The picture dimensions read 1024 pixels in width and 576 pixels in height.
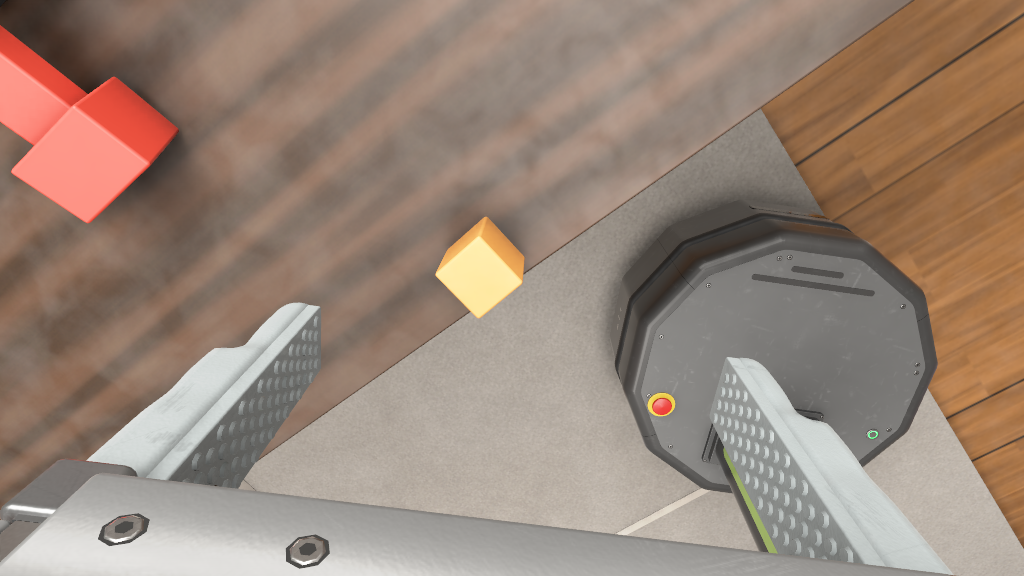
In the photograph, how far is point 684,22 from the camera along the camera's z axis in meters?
0.342

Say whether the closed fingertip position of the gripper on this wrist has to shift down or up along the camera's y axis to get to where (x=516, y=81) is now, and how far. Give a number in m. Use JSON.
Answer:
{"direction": "up", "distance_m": 0.148}

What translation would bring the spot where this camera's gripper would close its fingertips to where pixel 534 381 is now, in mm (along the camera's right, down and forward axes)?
(48, 187, 1130)

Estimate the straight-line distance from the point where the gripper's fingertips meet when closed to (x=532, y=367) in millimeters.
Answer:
1129

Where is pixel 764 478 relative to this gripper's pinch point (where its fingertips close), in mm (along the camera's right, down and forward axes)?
(54, 22, -33)

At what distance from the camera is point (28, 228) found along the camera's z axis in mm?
408

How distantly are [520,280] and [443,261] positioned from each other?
0.052 metres

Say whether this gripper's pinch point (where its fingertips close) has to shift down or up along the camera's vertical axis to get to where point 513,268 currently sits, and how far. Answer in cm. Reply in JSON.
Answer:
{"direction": "up", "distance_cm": 3.3}

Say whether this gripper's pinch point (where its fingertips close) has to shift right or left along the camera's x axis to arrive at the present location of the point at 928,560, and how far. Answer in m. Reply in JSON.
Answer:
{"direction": "right", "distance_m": 0.065}

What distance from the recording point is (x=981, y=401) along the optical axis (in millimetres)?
1274

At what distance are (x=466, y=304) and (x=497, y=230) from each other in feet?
0.190

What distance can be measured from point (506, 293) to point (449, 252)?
52 mm

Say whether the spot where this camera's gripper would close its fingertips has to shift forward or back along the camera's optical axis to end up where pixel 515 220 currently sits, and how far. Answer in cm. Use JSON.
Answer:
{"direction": "forward", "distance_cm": 22.7}

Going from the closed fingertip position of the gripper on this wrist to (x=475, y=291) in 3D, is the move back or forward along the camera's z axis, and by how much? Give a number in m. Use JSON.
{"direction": "forward", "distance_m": 0.193}

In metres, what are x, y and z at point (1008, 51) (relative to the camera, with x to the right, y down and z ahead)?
(0.874, -0.416, 1.023)

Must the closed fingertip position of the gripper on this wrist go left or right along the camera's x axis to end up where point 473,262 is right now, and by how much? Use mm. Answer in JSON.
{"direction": "left", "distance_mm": 25}

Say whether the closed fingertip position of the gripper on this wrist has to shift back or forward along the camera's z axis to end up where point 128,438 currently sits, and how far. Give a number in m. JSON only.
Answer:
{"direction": "back", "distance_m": 0.064}

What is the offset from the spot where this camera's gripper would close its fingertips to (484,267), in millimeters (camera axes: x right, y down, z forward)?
(-19, -33, 187)

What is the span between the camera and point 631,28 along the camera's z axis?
0.344 m

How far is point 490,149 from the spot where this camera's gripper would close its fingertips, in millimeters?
239
